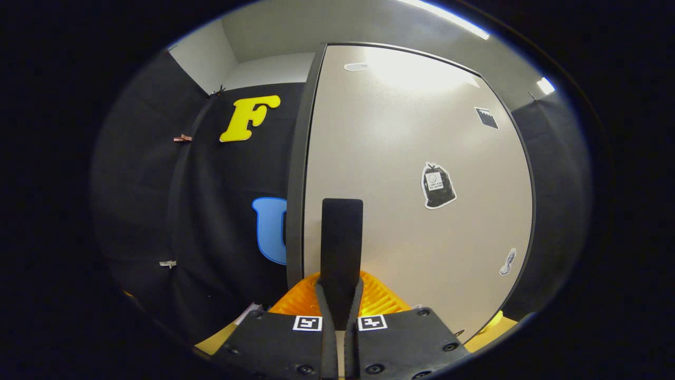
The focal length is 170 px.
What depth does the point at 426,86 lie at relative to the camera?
0.178 metres

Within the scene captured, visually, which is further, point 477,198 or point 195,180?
point 195,180

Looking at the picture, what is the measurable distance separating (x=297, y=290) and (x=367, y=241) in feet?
0.269

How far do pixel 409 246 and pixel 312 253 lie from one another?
0.097 meters

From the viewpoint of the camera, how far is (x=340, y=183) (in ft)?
0.531

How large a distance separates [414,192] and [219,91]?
1.294 metres

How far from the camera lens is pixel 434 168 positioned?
0.163m

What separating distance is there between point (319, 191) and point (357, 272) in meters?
0.089

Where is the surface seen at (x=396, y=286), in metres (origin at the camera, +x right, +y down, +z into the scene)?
(0.061, 0.110, 0.144)

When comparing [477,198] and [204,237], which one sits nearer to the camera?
[477,198]

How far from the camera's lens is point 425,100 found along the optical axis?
0.571 feet

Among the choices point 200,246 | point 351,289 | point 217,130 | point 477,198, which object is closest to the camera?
point 351,289

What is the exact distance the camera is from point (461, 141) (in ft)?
0.537

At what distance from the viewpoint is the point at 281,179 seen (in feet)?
2.229

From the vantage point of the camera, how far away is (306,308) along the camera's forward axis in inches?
3.15

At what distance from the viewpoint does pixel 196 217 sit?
602 millimetres

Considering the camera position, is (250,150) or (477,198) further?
(250,150)

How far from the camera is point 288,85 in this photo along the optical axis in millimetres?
730

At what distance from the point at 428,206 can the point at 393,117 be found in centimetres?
12.1

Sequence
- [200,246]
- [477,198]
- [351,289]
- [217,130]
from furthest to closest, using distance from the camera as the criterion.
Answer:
[217,130], [200,246], [477,198], [351,289]

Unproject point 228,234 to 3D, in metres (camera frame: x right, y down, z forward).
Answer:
(-0.496, 0.203, 0.620)

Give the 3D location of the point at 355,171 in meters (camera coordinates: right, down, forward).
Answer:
(0.017, -0.025, 0.163)

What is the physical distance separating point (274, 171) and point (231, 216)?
30.4 cm
